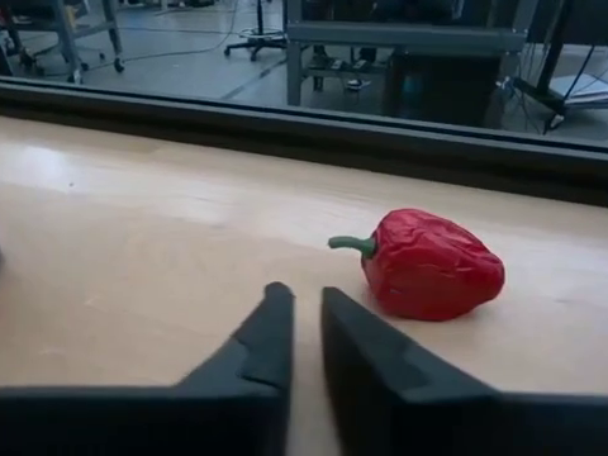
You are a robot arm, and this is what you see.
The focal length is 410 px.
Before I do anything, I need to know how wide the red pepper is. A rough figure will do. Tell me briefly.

Around 0.03 m across.

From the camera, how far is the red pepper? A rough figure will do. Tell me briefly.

Around 0.11 m.

